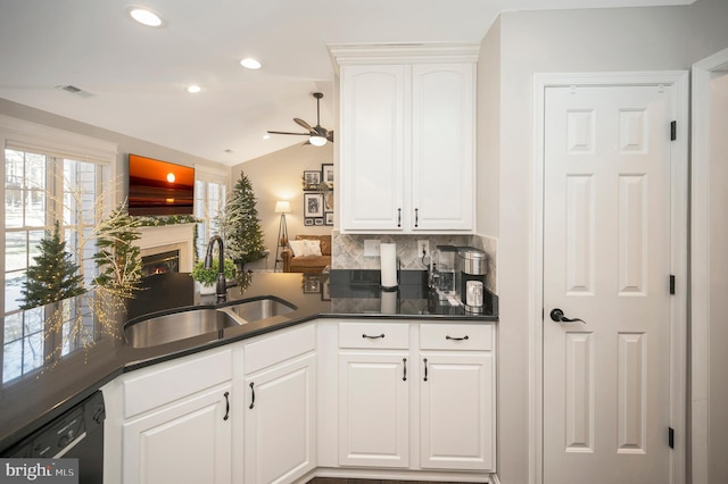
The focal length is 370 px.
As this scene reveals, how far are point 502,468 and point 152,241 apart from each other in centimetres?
539

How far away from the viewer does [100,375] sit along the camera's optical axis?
1.16 m

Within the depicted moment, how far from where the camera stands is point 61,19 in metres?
2.04

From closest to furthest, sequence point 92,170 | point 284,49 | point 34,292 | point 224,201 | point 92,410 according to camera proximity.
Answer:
point 92,410 → point 284,49 → point 34,292 → point 92,170 → point 224,201

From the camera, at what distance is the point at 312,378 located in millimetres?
1952

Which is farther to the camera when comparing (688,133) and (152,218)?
(152,218)

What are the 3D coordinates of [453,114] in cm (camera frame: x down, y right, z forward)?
(-79, 55, 230)

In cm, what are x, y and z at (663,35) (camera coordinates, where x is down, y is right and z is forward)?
(-102, 148, 183)

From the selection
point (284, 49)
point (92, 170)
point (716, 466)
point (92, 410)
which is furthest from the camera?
point (92, 170)

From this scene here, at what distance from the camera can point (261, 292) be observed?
2.38 metres

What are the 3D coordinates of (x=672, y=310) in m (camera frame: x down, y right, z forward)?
(0.34, 1.52, 1.82)

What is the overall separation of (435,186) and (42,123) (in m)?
4.03

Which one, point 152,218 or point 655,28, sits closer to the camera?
point 655,28

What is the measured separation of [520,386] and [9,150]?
466 centimetres

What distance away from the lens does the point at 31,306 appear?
10.3ft

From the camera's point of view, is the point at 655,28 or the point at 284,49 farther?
the point at 284,49

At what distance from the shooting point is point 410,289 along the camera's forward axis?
8.46 ft

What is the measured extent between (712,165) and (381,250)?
1.76m

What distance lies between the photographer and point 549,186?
1.85 m

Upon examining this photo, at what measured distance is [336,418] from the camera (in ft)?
6.57

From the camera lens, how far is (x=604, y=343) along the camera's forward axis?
185 cm

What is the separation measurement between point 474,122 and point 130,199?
4.72m

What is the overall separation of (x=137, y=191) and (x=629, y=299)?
5647 mm
